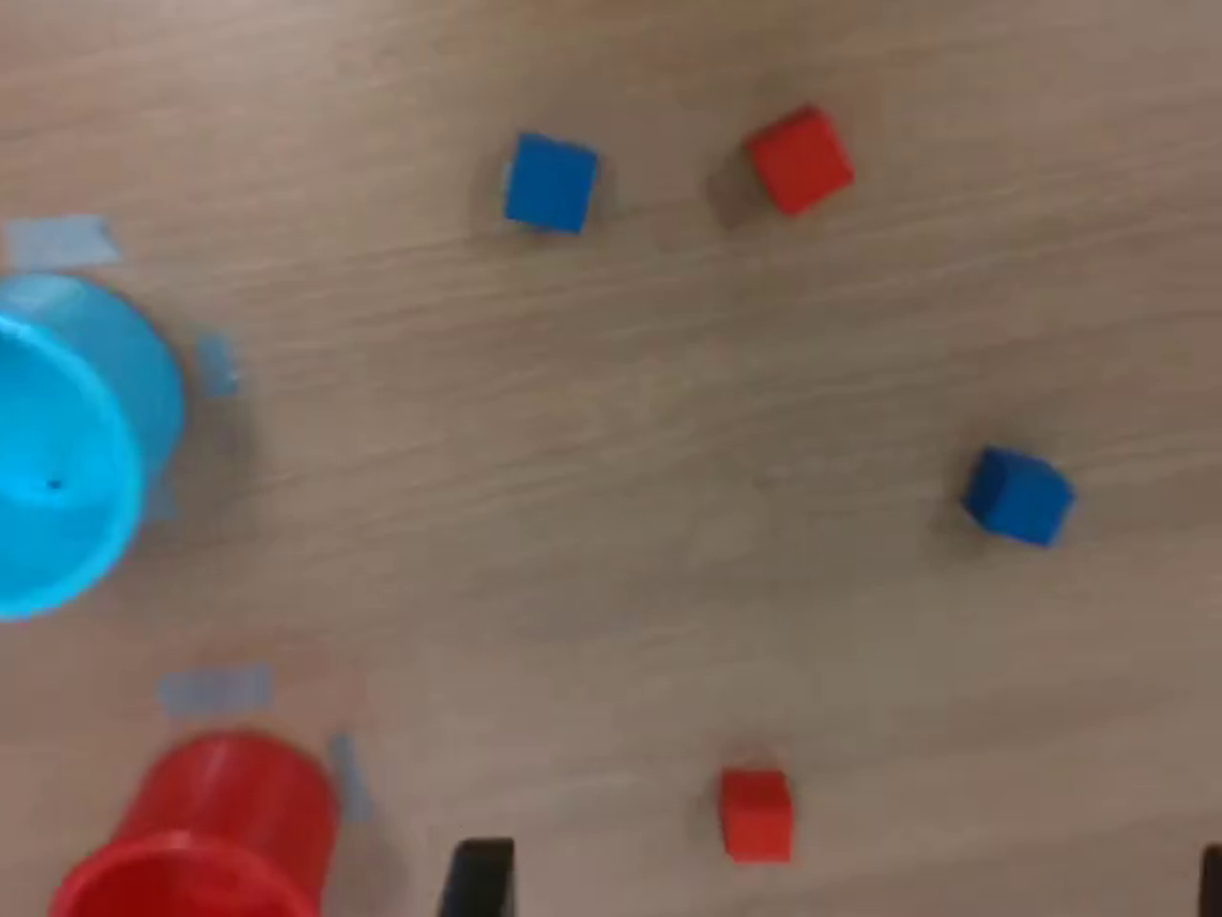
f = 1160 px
Q: From the dark blue cube at (1020, 497), how far is the small blue tape scrap at (205, 692)?
A: Around 31.3 centimeters.
Q: What does the small blue tape scrap at (205, 692) measure lengthwise?
A: Around 4.3 centimeters.
Q: Quick one: depth of the small blue tape scrap at (205, 692)?
A: Around 45.2 centimeters.
